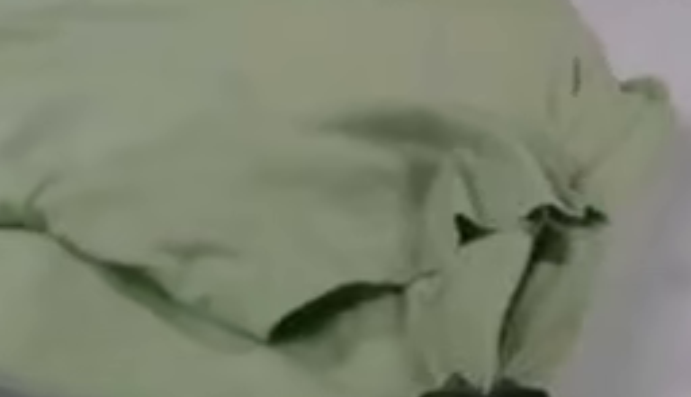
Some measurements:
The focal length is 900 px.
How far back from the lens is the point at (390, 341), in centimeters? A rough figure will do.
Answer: 27 centimeters from the camera.
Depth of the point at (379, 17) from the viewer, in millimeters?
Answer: Looks like 407 millimeters.
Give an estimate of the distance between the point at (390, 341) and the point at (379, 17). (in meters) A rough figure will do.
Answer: About 0.19 meters, straight-line.
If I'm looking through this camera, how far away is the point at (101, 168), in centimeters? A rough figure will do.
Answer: The camera is 33 centimeters from the point at (101, 168).
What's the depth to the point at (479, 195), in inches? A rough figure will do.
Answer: Somewhere near 12 inches.
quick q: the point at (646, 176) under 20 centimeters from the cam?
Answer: No
